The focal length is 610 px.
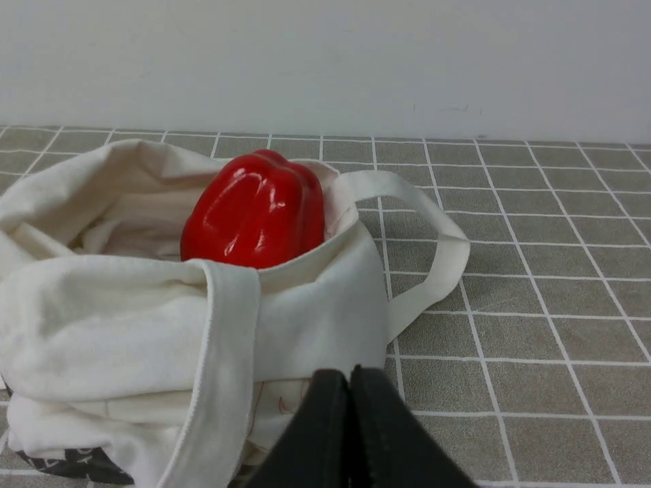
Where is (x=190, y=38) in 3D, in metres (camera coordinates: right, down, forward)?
(-0.113, -0.173, 0.517)

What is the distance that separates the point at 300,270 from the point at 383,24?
303 millimetres

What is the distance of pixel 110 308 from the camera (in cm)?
24.9

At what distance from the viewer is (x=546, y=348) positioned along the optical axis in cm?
37.1

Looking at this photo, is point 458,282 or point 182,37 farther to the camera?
point 182,37

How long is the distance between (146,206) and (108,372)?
152mm

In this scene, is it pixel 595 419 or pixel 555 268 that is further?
pixel 555 268

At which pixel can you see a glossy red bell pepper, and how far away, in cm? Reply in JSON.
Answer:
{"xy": [255, 211], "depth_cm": 32.5}

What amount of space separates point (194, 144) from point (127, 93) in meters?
0.07

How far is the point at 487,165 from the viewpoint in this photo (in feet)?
1.81

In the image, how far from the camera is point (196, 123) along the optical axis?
57.2 cm

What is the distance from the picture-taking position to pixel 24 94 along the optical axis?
551mm

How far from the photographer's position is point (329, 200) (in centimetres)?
35.6

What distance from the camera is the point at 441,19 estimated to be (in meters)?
0.51

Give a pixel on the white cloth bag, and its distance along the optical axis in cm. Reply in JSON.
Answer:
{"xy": [119, 318], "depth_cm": 24.5}

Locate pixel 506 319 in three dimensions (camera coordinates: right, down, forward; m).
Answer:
(0.114, 0.048, 0.388)

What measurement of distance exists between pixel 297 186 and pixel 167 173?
0.09m

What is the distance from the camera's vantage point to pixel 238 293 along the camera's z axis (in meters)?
0.25

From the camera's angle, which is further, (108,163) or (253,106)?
(253,106)
